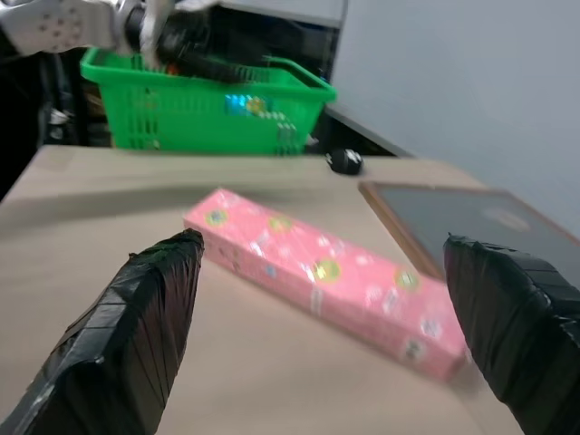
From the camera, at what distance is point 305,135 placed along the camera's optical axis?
0.657 metres

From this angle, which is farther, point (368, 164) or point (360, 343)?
point (368, 164)

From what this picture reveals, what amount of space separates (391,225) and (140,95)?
1.361 ft

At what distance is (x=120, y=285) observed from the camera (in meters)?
0.068

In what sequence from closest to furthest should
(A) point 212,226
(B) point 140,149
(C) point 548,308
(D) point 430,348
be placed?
(C) point 548,308 → (D) point 430,348 → (A) point 212,226 → (B) point 140,149

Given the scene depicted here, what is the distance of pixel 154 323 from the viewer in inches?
2.68

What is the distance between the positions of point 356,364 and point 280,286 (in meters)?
0.090

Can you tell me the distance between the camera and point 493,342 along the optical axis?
0.076 meters

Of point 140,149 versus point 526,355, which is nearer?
point 526,355

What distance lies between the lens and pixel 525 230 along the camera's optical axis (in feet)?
1.601

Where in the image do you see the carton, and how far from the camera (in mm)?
(327,282), 291 mm

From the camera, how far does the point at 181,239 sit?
3.81 inches

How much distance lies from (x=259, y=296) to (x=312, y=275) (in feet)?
0.207

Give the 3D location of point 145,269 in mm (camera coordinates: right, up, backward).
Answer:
(-29, -10, -73)

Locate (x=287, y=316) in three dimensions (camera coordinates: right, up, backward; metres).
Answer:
(0.000, -0.086, -0.314)

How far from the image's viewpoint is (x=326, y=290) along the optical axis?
0.288 meters

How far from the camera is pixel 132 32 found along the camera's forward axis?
371 mm

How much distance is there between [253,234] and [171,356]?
0.840ft
